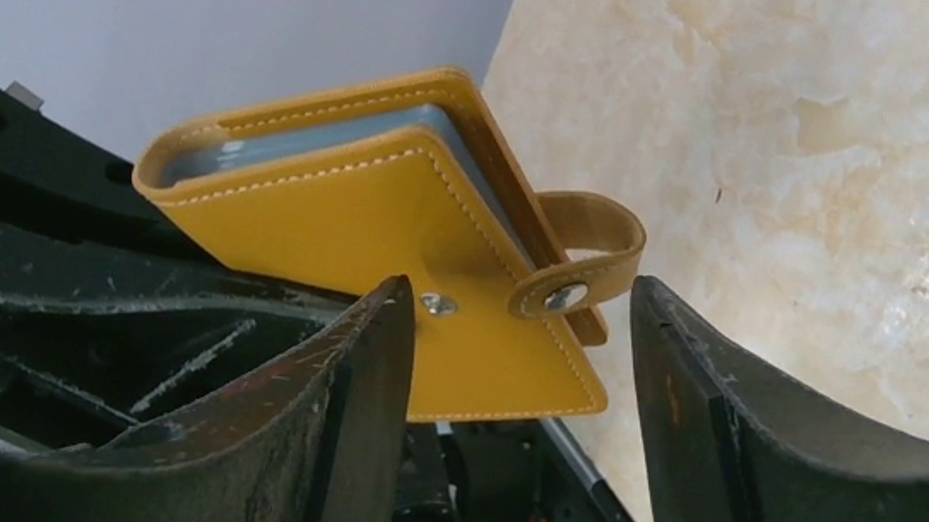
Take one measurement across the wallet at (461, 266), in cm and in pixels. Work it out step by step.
Actual size: about 10.0 cm
Endpoints: (266, 104), (599, 380)
Size in pixels = sqrt((599 - 266)^2 + (380 - 104)^2) = 433 px
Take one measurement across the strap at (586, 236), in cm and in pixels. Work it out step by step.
Actual size: about 2.8 cm
Endpoints: (566, 312), (598, 195)
Size in pixels = sqrt((598 - 566)^2 + (312 - 195)^2) = 121 px
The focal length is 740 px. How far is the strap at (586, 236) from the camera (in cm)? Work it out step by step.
Depth = focal length * actual size / size in pixels = 740 * 2.8 / 121 = 17.1 cm
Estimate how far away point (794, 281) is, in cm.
35.8
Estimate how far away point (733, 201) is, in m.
0.40
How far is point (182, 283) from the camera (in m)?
0.17
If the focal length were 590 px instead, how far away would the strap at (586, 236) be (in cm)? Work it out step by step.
Depth = focal length * actual size / size in pixels = 590 * 2.8 / 121 = 13.7 cm
